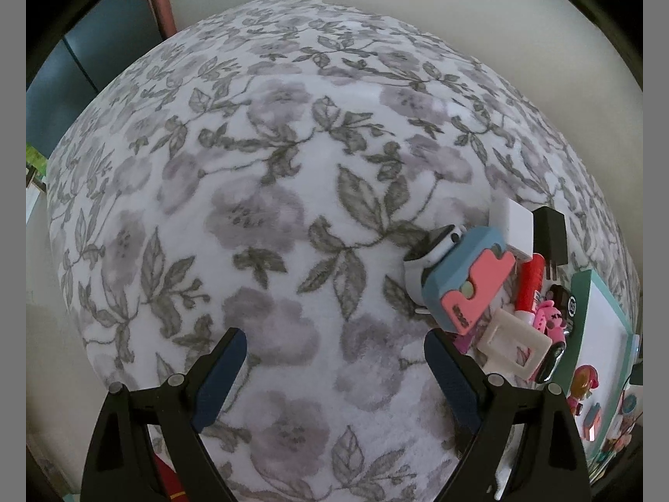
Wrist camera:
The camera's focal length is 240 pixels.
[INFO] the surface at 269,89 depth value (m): 0.193
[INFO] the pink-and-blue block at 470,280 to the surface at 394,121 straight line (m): 0.155
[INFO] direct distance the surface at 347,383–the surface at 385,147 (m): 0.177
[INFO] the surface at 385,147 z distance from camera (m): 0.180
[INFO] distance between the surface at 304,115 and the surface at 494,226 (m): 0.183
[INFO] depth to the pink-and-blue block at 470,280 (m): 0.118
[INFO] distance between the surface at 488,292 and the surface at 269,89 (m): 0.254
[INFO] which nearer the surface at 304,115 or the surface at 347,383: surface at 347,383
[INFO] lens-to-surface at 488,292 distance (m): 0.118
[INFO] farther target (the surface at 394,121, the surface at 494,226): surface at 394,121
